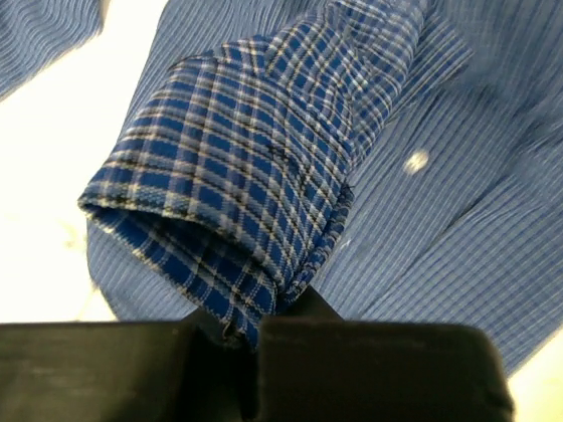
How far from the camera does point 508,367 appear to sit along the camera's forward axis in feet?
1.005

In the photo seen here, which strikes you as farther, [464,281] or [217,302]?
[464,281]

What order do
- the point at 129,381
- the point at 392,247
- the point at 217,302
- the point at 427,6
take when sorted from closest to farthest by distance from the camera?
the point at 129,381
the point at 217,302
the point at 427,6
the point at 392,247

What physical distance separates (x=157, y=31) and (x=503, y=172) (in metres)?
0.314

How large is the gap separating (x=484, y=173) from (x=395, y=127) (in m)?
0.076

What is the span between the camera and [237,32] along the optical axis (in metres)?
0.331

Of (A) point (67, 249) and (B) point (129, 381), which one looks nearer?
(B) point (129, 381)

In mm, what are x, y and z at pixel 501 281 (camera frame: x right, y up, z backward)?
(171, -55, -301)

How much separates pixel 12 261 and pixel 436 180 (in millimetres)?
437

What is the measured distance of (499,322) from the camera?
304 mm

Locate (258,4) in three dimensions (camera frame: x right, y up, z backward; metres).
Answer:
(-0.017, 0.159, -0.304)

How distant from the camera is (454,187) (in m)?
0.305

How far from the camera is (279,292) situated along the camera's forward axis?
0.319 feet

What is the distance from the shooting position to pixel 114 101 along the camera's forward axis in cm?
39.7

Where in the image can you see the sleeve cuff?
(237, 194)

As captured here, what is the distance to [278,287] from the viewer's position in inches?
3.94

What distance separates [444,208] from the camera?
31.0cm

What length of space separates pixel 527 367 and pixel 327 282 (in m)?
0.177
